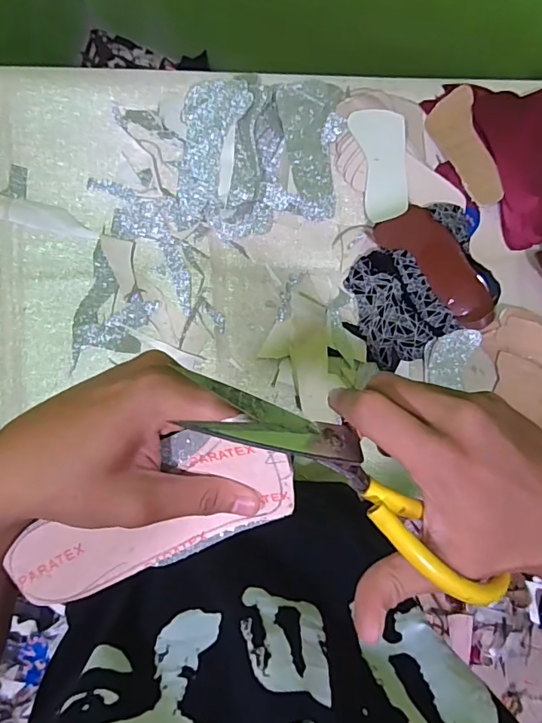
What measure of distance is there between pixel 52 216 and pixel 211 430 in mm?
583

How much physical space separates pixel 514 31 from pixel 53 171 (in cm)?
103.2

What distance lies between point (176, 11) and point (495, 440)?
56.88 inches

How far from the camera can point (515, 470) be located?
0.234m

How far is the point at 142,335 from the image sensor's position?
65.8cm

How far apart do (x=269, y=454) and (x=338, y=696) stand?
0.133 m

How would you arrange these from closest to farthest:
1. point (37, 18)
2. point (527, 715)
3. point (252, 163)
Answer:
point (252, 163) → point (37, 18) → point (527, 715)

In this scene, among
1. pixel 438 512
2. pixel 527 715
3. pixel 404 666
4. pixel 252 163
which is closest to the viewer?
pixel 438 512

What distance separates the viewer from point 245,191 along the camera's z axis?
2.126 ft

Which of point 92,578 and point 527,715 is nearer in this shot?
point 92,578

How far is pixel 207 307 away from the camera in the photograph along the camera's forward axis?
26.22 inches

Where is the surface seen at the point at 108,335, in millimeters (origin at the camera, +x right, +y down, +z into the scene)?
(-218, -35, 651)

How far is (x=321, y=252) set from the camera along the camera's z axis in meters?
0.683

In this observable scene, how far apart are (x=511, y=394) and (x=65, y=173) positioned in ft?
2.268

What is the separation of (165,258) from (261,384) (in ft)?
0.706

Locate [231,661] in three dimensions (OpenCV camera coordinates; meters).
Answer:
(-0.021, 0.163, 0.264)

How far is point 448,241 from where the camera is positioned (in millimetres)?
653

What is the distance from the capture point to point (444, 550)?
0.776 feet

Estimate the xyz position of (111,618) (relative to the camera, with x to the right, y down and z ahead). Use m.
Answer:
(-0.107, 0.173, 0.327)

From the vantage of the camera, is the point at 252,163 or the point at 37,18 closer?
the point at 252,163

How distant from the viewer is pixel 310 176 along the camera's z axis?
0.677m

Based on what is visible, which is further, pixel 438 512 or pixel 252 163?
pixel 252 163

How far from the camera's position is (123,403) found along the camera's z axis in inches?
8.52
